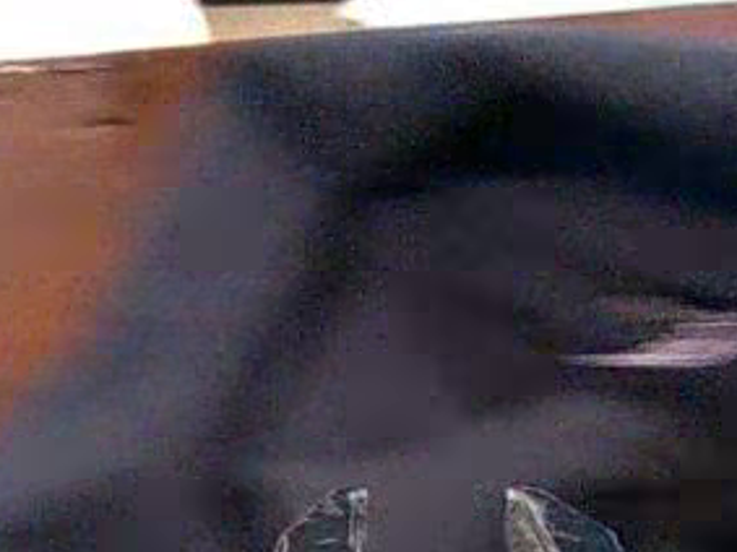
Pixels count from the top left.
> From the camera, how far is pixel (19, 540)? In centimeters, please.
21.8 cm
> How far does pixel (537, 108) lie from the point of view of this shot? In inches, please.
8.1 in
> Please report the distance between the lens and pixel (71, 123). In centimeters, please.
58.2 cm
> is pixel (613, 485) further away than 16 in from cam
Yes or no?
no
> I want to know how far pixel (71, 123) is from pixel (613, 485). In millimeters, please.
442 mm
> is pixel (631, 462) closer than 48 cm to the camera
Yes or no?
yes
